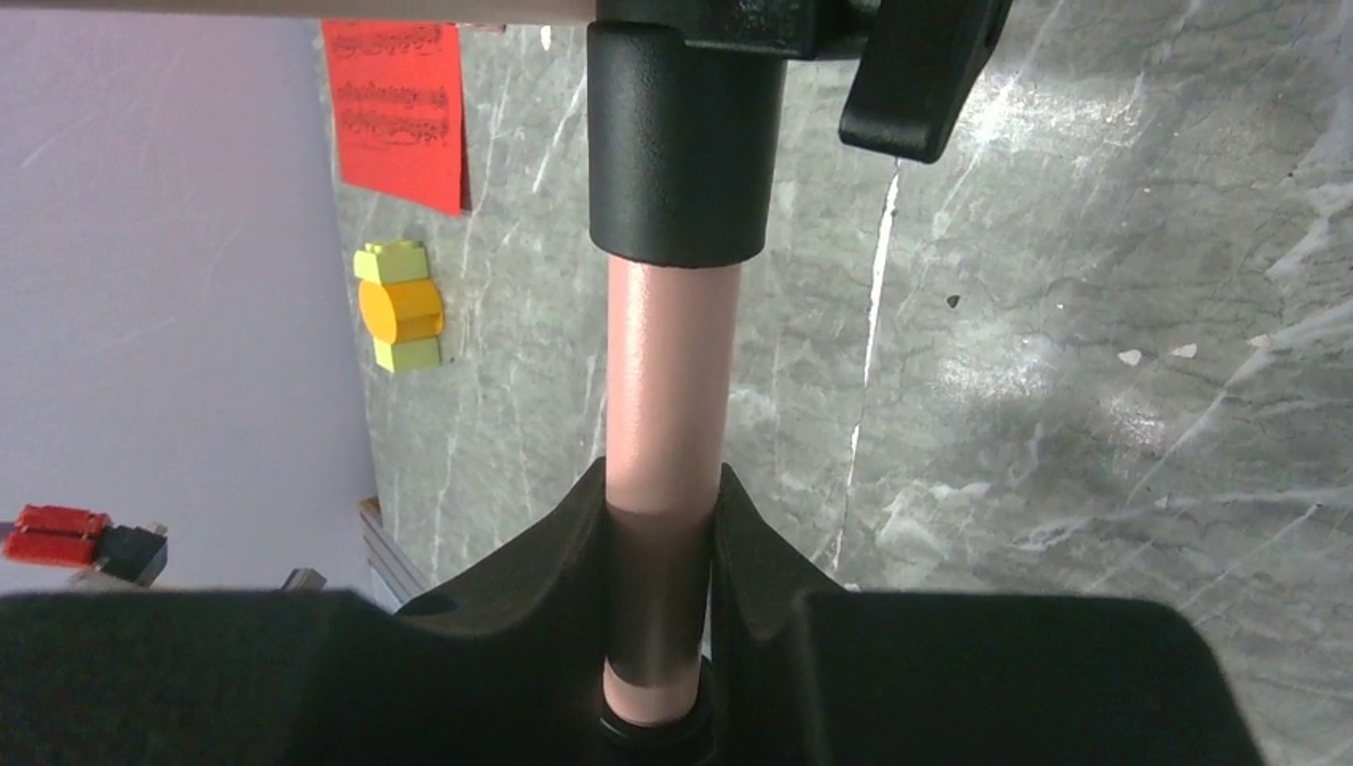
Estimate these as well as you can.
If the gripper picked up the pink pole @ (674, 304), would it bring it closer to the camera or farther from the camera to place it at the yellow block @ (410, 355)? Farther
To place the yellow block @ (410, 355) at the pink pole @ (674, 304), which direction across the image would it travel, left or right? Right
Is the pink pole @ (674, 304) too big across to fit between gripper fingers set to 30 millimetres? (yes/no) No
